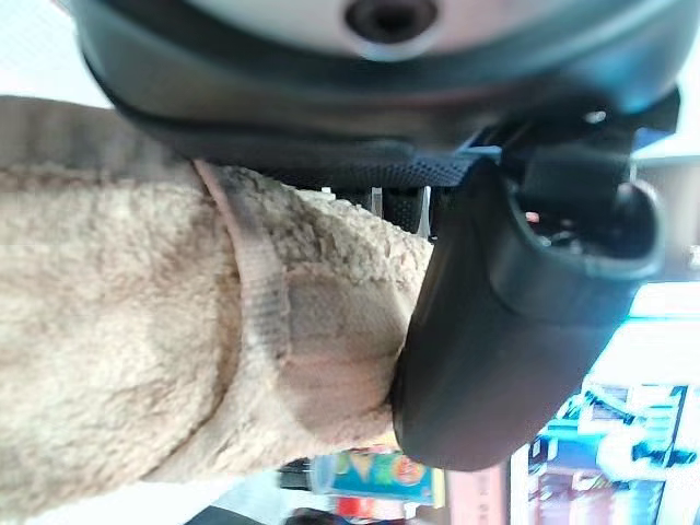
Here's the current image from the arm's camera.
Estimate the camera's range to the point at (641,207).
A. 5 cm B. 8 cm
A. 5 cm
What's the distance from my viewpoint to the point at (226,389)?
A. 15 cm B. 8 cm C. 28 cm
B. 8 cm
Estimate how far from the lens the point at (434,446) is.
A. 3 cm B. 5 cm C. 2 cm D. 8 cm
D. 8 cm
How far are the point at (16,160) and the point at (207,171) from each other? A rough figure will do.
3 cm.
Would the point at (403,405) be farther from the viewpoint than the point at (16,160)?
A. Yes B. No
A. Yes
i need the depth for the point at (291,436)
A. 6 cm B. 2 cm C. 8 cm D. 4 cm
C. 8 cm
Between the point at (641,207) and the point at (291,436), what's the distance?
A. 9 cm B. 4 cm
A. 9 cm
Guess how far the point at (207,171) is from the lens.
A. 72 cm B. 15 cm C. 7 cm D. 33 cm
C. 7 cm
